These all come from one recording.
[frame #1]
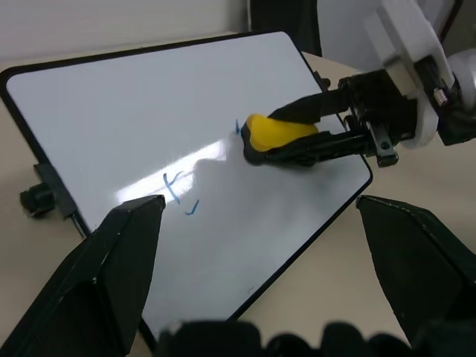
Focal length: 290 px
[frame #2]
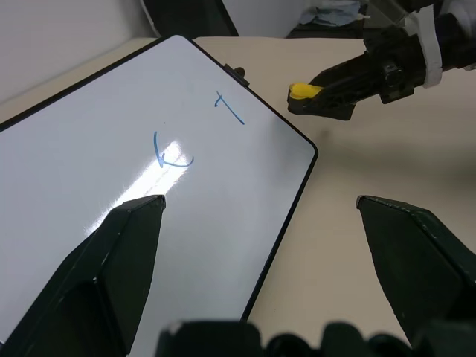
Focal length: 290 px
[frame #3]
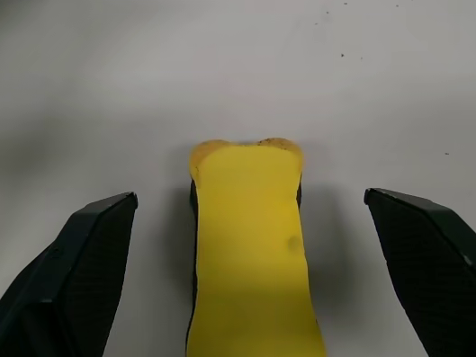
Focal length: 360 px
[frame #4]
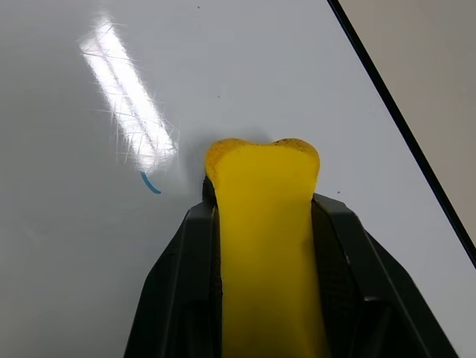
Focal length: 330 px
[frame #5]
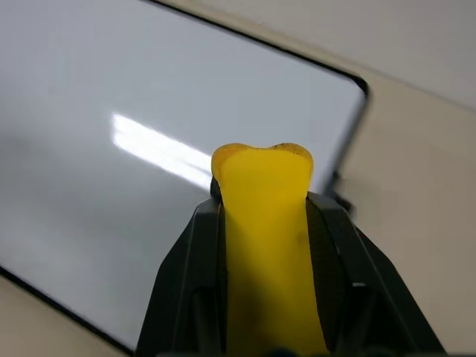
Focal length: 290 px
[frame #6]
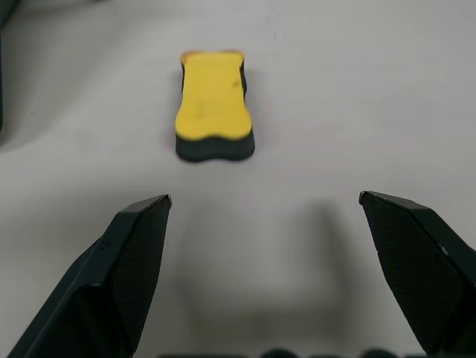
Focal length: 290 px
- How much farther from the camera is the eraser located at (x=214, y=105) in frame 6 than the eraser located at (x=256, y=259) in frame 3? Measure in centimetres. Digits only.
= 5.1
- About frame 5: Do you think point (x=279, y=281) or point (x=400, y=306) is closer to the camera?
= point (x=400, y=306)
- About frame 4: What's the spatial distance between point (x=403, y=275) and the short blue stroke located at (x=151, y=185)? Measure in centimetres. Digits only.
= 7.5
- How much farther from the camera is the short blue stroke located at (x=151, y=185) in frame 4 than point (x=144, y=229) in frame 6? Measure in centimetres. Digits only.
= 2.9
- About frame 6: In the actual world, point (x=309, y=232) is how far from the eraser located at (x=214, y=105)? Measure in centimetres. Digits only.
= 7.6
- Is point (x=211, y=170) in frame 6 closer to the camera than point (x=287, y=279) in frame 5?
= no
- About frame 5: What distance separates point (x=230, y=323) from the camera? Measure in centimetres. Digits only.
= 8.2
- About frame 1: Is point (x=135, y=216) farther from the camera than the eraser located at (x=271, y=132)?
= no
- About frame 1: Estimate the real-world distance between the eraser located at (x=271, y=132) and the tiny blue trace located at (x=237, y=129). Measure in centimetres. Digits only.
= 3.1
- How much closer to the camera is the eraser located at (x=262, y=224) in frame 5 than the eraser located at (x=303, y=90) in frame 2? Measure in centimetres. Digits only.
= 20.5
